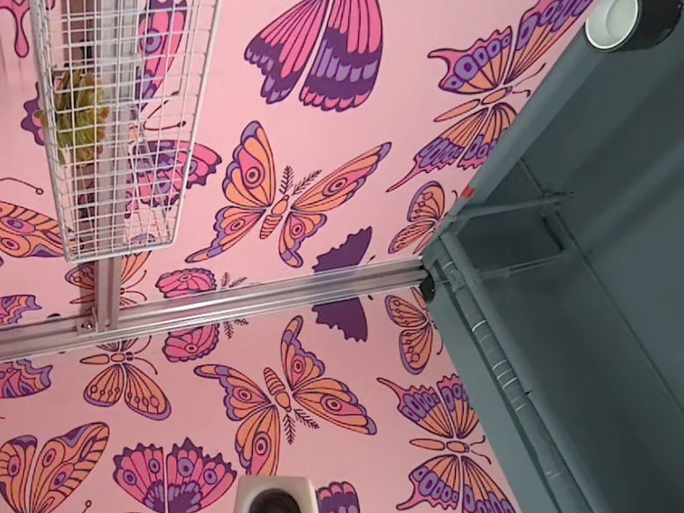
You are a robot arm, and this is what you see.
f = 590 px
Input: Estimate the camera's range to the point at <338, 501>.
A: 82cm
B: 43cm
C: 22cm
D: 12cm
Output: A
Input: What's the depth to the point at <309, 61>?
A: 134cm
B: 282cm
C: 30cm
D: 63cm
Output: D
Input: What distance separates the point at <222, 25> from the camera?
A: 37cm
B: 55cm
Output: B
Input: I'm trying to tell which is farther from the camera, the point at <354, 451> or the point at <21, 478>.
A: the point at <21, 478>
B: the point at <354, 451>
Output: B
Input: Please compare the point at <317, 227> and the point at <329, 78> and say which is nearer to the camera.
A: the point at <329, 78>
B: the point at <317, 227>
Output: A
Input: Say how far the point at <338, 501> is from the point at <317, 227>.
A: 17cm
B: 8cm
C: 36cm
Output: C
